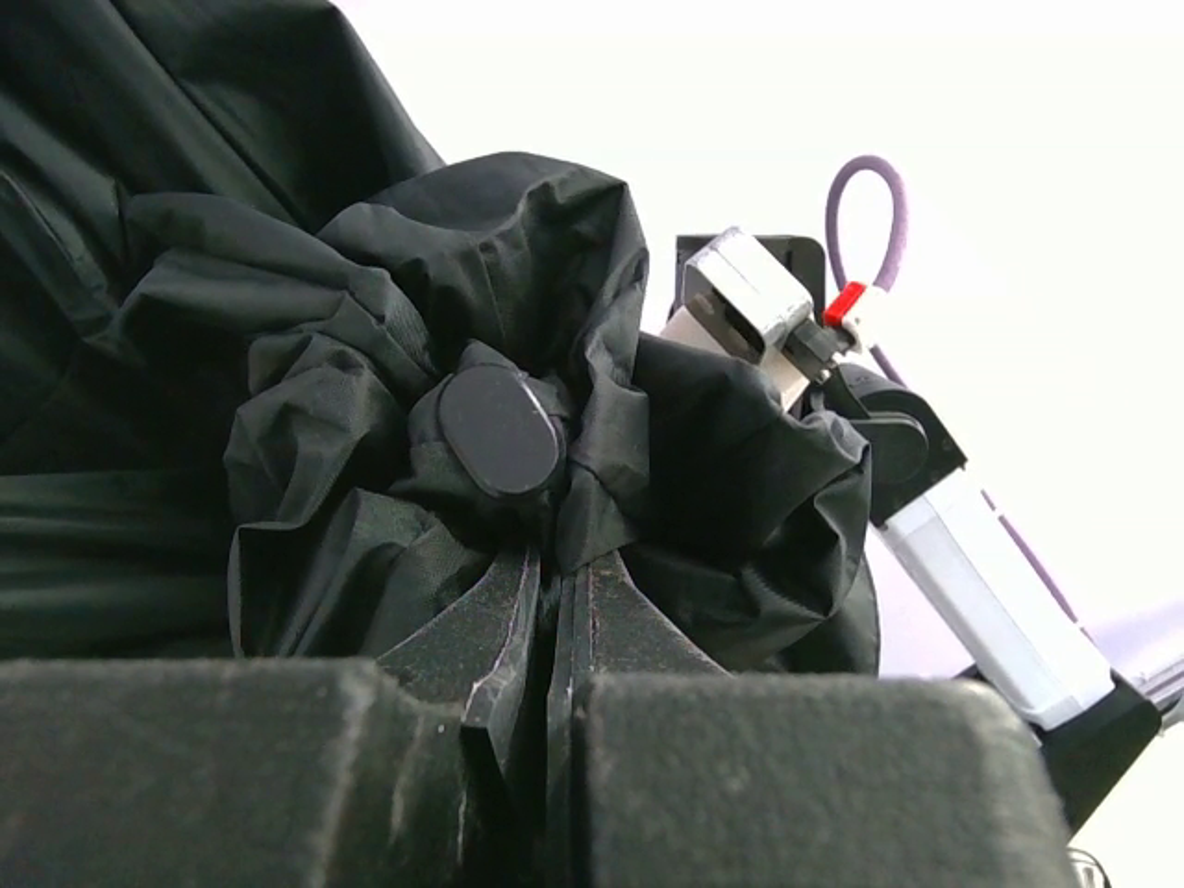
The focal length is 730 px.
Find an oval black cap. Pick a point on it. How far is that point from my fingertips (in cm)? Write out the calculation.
Where the fingertips would meet: pixel (565, 544), depth ≈ 14.9 cm
Oval black cap: pixel (502, 431), depth ≈ 12.4 cm
Forward = object depth - fingertip depth = 12.4 - 14.9 = -2.5 cm
Right of the fingertips ≈ -1.0 cm
Down from the fingertips ≈ -2.2 cm
Distance = √(forward² + right² + down²) = √((-2.5)² + (-1.0)² + (-2.2)²) = 3.5 cm
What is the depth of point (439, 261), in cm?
14.8
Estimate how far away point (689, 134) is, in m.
0.67
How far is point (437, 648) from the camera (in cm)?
8.3
